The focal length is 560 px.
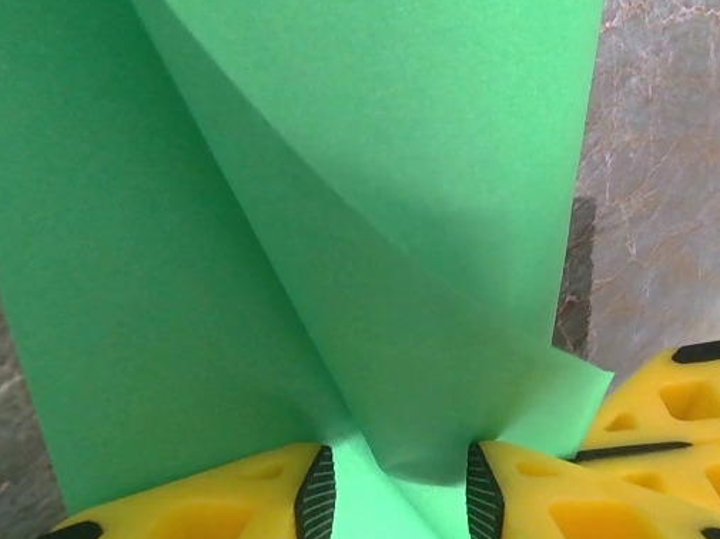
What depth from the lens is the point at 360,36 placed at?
0.072 m

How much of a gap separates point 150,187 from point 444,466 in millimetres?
75

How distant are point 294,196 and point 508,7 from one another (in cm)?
4.5

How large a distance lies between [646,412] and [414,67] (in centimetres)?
7.6

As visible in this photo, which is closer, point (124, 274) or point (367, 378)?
point (124, 274)

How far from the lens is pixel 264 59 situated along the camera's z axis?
0.066 metres

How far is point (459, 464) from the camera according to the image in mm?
108

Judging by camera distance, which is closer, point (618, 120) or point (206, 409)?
point (206, 409)

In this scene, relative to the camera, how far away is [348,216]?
79mm

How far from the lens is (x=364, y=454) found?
0.099 metres

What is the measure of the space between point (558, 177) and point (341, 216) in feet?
0.165

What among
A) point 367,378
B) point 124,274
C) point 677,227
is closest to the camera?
point 124,274

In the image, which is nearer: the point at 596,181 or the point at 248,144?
the point at 248,144

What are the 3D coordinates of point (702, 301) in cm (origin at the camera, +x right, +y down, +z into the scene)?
(11.0, 1.0, 17.4)

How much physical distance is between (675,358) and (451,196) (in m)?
0.064

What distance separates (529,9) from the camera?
3.42 inches

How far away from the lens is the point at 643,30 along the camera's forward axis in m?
0.108

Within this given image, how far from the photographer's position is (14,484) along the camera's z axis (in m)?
0.066

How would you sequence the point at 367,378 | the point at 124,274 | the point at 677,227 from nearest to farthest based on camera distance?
the point at 124,274 < the point at 367,378 < the point at 677,227

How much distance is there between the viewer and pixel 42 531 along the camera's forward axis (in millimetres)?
70

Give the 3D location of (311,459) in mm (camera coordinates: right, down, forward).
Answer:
(-7, 27, 82)

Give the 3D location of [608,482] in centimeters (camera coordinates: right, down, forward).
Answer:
(3.3, 2.8, 7.2)
